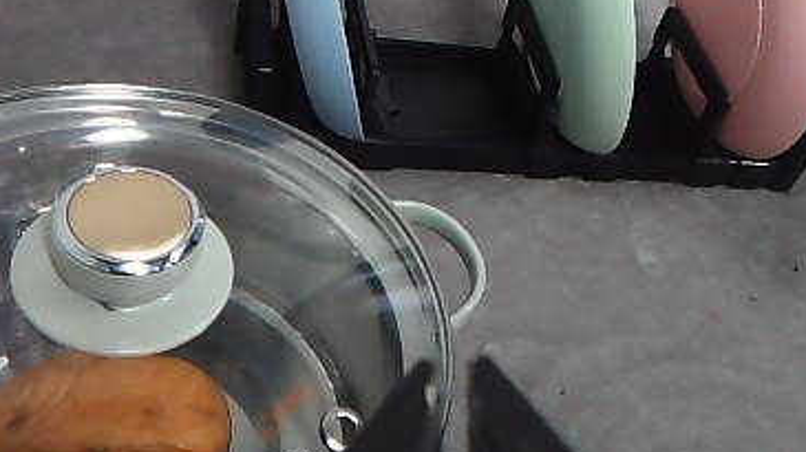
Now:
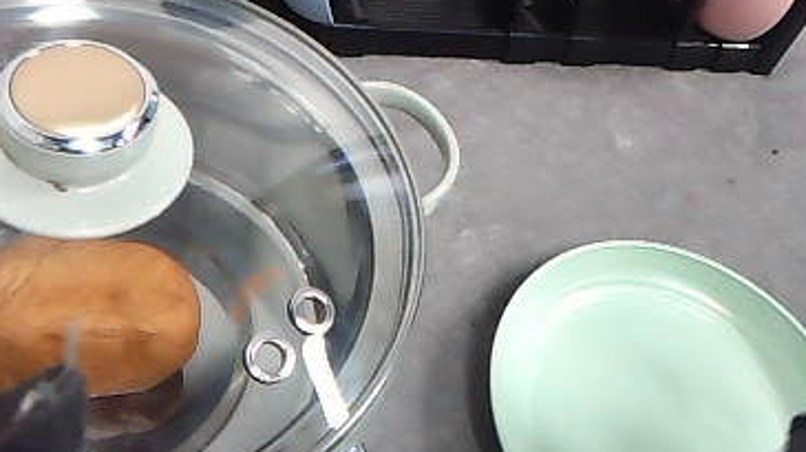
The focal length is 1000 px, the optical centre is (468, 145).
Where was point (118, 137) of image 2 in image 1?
[165, 260]
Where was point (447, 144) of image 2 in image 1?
[472, 259]
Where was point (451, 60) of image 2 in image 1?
[476, 174]
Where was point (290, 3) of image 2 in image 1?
[324, 121]
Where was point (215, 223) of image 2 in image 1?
[248, 338]
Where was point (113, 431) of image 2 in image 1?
out of view
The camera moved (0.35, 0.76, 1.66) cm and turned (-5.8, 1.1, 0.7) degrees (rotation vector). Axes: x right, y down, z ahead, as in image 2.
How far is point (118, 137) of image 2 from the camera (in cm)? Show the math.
In image 1: (165, 260)
Lens distortion: small
Without the rotation = (165, 260) rotated by (5.8, -1.1, -0.7) degrees = (147, 162)
Shift in x = 147 − 118 = 29 px
Pixels from centre = 147 − 468 = -321 px
Depth = (focal length × move right − pixels from centre × move ahead) ÷ shift = (1000 × 0.35 − (-321) × 1.66) ÷ 29 = (350 − (-532.86)) ÷ 29 = 882.86 ÷ 29 = 30.4 cm
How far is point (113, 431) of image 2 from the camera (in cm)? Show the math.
In image 1: out of view, so can't triangulate
Estimated depth ≈ 40.6 cm
